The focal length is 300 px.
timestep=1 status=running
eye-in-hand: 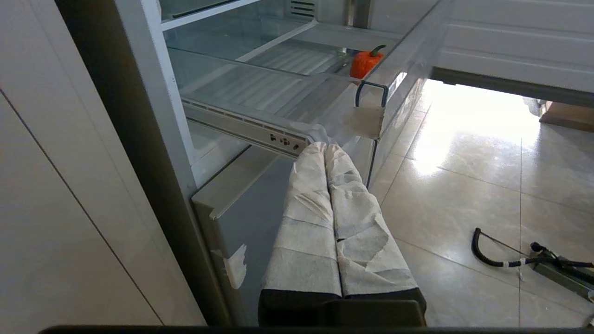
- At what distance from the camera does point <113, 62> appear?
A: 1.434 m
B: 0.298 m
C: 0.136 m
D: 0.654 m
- B
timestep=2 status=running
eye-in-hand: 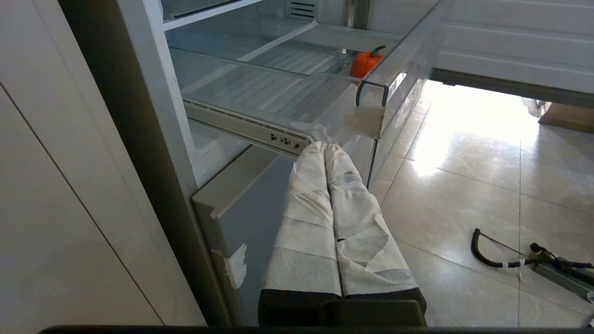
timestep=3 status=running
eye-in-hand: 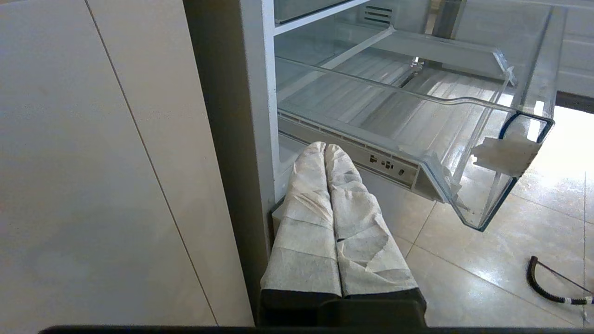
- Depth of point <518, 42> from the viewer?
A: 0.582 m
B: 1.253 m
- A
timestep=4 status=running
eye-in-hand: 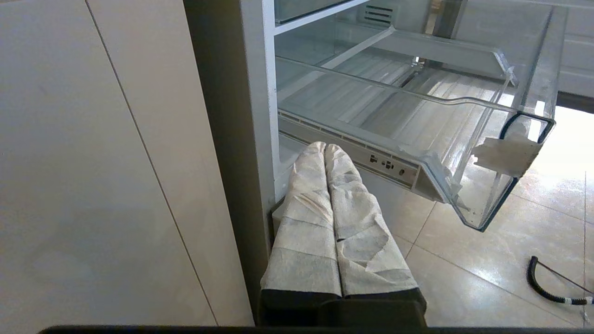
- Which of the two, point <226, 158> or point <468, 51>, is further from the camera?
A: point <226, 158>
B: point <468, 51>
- B
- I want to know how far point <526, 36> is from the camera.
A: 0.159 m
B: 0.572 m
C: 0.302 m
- B
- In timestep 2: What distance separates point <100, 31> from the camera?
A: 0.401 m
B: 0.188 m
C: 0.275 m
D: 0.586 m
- C
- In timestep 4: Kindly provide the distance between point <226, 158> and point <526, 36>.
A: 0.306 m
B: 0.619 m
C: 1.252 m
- B
